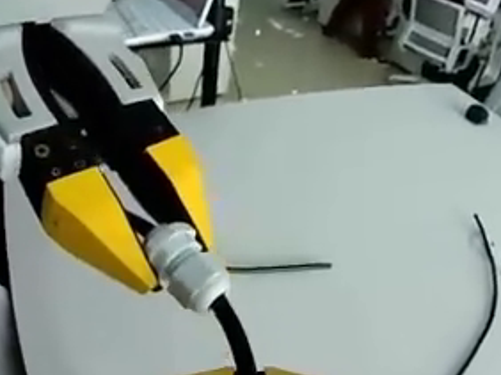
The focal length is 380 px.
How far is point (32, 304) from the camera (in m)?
0.33
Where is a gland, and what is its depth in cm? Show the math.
Location: (187, 265)
Endpoints: (153, 227), (212, 303)
Size in pixels = √((212 - 153)² + (303 - 227)²) = 96 px
Actual size ≈ 3.3 cm
Distance = focal length · actual size / size in pixels = 380 · 3.3 / 96 = 13.1 cm
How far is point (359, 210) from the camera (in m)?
0.50
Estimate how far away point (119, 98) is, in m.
0.15
